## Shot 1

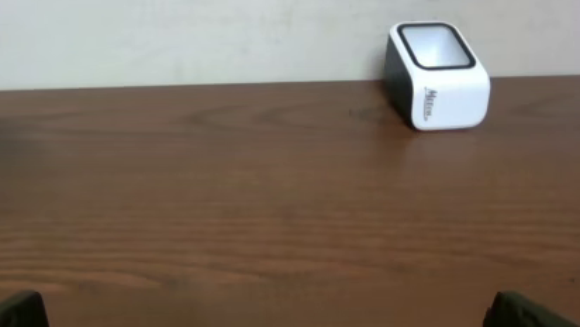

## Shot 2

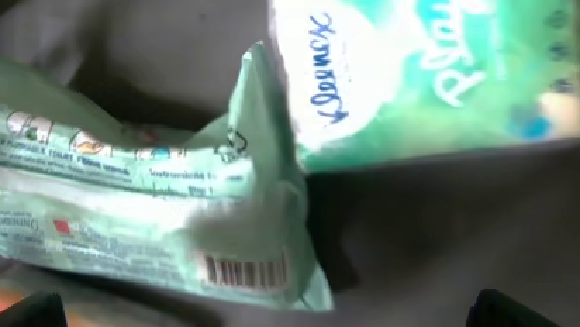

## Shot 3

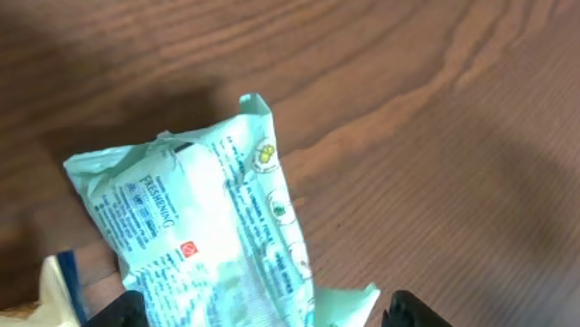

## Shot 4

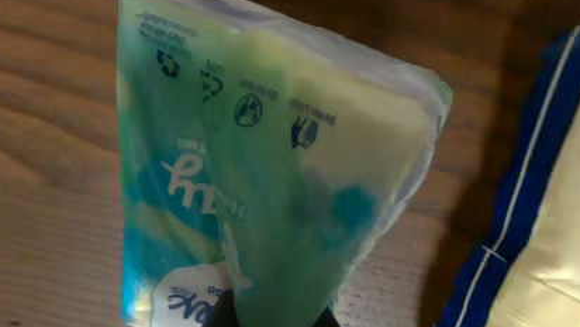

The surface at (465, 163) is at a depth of 0.137m.
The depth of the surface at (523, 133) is 0.123m.
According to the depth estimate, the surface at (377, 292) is 0.147m from the camera.
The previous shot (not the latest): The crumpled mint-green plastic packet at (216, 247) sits 0.153m from the camera.
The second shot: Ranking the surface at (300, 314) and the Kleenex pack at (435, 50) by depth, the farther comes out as the surface at (300, 314).
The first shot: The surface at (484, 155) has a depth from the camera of 0.467m.
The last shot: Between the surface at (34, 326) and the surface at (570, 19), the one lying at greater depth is the surface at (34, 326).
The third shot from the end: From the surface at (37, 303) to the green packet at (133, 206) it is 0.041m.
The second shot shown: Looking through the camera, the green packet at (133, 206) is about 0.124m away.
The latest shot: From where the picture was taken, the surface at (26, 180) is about 0.144m away.
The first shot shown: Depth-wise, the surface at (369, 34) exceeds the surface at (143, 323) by 0.299m.
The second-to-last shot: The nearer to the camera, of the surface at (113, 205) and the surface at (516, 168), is the surface at (113, 205).
